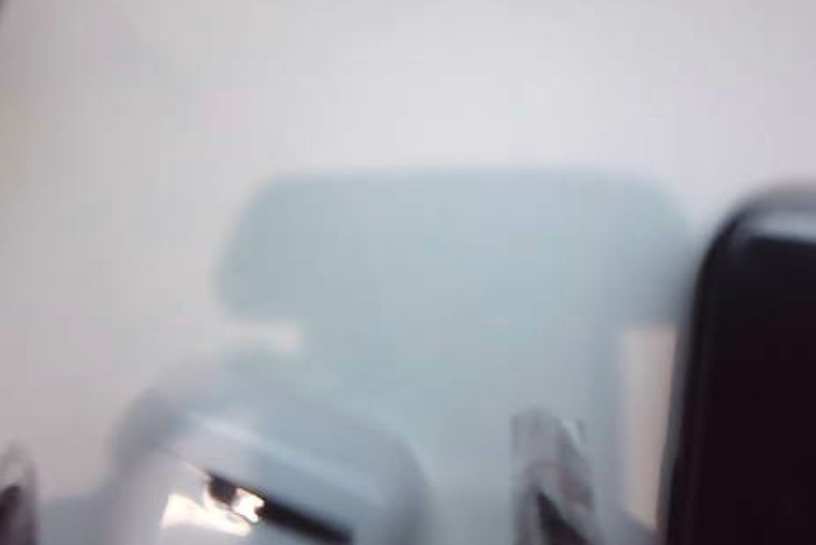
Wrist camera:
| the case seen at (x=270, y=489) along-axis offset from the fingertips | 2 cm. |
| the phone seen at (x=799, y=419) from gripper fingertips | 8 cm. |
